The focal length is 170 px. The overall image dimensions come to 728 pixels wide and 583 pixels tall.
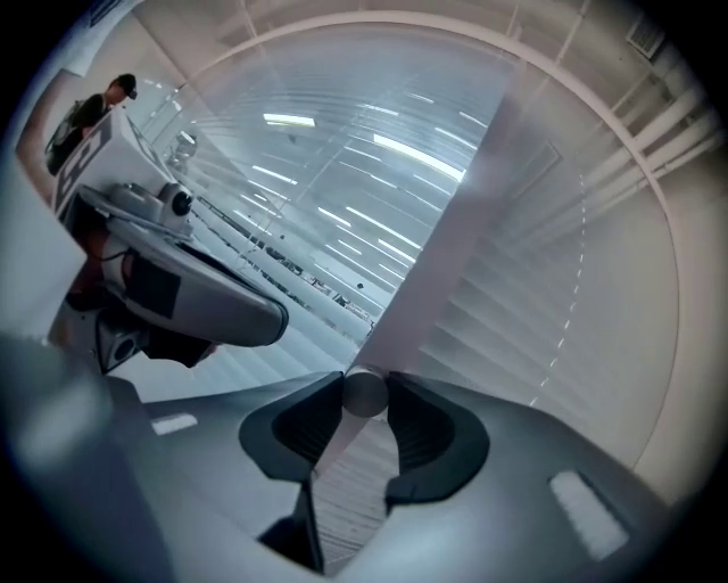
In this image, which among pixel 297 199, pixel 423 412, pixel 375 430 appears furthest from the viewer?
pixel 297 199

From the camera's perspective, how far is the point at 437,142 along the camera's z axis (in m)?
0.169

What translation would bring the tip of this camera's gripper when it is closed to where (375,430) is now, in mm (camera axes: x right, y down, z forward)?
(16, 71, 17)

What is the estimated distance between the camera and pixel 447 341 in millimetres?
134

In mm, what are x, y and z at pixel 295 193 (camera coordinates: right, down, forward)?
(-80, -108, 175)

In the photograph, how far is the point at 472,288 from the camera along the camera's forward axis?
0.138 metres

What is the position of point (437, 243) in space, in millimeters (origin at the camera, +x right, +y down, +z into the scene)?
(51, -32, 115)

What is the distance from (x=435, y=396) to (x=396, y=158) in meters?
0.222

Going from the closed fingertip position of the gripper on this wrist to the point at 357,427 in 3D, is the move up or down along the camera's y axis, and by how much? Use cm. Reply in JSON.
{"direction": "down", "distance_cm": 4.8}

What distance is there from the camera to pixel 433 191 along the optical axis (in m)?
0.160

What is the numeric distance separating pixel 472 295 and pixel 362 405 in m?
0.125

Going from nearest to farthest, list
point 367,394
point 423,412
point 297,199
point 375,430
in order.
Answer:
point 423,412 < point 367,394 < point 375,430 < point 297,199

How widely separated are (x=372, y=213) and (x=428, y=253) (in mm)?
77

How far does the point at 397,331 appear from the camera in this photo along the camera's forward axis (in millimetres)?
110

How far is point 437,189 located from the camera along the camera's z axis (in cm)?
16.0

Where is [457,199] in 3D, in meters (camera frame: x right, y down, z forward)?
(0.072, -0.068, 0.116)

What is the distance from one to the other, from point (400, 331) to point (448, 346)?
57 mm

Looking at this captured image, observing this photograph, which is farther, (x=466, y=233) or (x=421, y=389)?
(x=466, y=233)

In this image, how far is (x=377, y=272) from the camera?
0.507 ft

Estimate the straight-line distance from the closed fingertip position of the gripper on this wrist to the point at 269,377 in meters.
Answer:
0.105

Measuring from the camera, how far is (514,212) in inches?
5.69

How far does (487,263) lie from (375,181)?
0.139 meters

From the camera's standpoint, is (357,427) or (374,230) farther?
(374,230)

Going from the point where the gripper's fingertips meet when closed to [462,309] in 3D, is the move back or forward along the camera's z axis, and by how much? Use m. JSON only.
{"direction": "forward", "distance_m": 0.030}

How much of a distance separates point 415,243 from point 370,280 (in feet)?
0.182

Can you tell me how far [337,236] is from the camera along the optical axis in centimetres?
16.3

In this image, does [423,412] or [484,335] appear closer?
[423,412]
